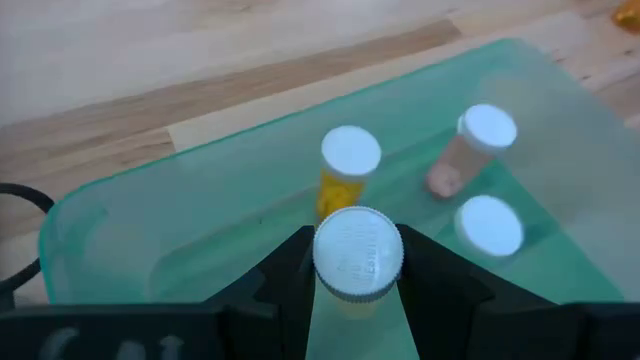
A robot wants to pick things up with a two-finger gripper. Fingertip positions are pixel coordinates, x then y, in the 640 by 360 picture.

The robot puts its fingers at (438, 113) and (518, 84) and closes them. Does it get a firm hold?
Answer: No

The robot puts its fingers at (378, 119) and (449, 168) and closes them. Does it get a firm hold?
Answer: No

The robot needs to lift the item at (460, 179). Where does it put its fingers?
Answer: [[428, 132], [501, 184]]

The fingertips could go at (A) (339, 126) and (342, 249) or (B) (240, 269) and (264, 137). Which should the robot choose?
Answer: A

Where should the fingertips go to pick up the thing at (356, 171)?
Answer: [[297, 168], [386, 194]]

